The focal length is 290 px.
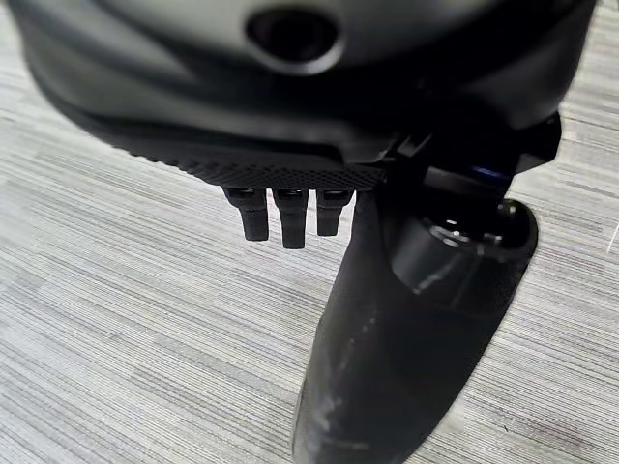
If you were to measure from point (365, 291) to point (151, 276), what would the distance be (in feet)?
2.377

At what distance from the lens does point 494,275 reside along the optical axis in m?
0.069

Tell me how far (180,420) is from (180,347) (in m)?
0.132

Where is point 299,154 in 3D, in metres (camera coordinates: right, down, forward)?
(-0.006, -0.020, 0.067)

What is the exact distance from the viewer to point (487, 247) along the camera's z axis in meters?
0.067

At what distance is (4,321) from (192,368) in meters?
0.440

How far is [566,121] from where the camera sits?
0.861 meters

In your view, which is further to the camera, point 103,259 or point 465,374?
point 103,259

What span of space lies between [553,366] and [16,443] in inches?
40.96

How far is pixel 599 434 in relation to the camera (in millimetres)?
534

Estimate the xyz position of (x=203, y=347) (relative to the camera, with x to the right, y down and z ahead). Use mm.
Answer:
(-250, 216, 609)

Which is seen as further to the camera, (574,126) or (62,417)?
(574,126)

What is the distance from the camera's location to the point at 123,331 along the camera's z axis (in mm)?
621

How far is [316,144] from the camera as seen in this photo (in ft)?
0.210

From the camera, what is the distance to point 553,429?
0.542m

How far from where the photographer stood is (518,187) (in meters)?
0.772

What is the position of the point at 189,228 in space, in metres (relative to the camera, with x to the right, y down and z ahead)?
(-0.336, -0.036, 0.730)

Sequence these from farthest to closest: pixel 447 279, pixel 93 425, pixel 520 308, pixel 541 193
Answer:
1. pixel 541 193
2. pixel 520 308
3. pixel 93 425
4. pixel 447 279

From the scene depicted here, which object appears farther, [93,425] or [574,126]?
[574,126]

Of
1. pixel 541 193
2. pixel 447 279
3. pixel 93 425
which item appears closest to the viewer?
pixel 447 279

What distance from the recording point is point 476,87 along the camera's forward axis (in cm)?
4.7

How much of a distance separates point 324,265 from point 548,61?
655mm

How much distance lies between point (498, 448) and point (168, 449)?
0.599 meters
